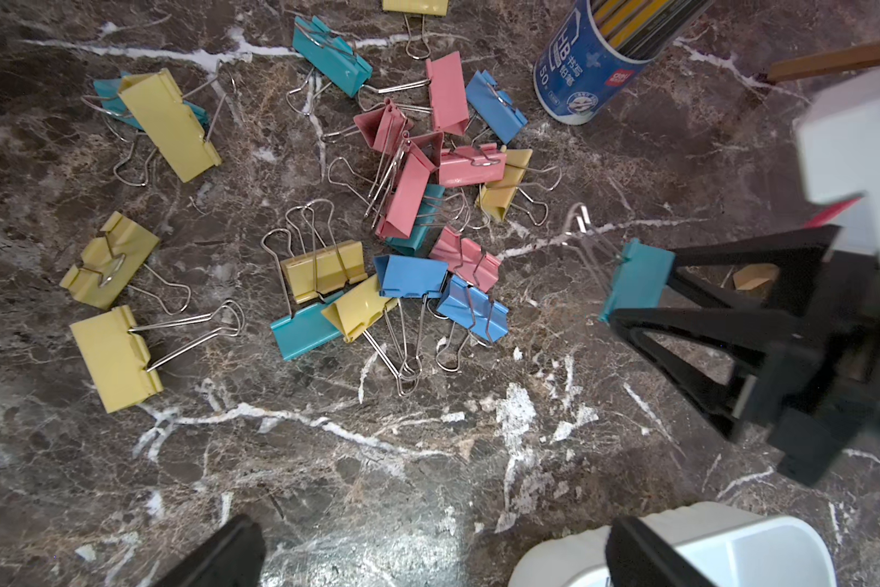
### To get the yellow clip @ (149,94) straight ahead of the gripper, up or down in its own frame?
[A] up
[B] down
[A] up

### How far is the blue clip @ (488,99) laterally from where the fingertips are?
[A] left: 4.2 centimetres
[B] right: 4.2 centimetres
[B] right: 4.2 centimetres

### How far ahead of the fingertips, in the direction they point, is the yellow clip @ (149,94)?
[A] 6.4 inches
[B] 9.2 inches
[A] 6.4 inches

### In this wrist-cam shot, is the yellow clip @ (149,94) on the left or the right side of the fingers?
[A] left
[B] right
[A] left

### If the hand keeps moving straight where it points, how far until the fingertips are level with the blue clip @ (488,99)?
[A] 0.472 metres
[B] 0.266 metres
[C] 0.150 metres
[B] 0.266 metres

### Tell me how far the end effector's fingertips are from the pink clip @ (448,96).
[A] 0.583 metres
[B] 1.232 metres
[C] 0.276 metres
[C] 0.276 metres

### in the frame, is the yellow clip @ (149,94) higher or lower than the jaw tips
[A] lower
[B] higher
[B] higher

